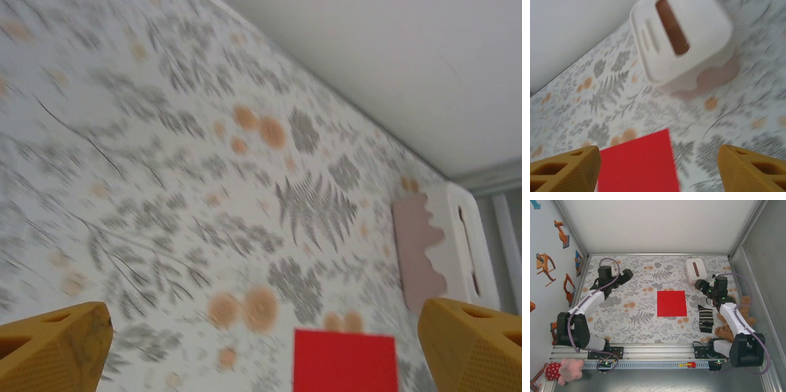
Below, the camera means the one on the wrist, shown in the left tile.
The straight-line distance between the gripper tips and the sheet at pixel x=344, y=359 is 32 cm.
